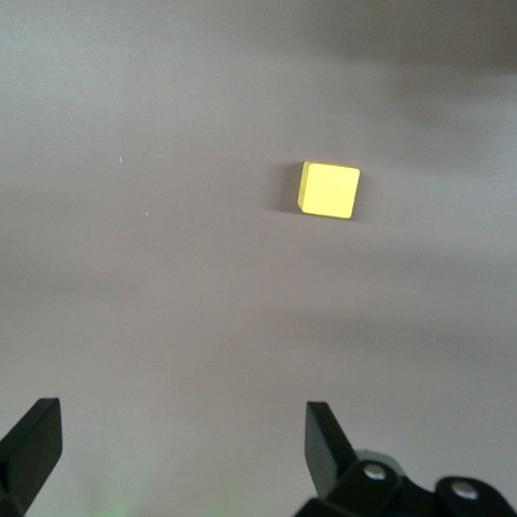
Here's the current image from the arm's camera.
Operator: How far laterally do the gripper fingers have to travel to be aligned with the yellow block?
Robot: 0.125 m right
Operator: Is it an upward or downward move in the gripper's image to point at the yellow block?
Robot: up
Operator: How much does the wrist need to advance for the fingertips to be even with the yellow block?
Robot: 0.260 m
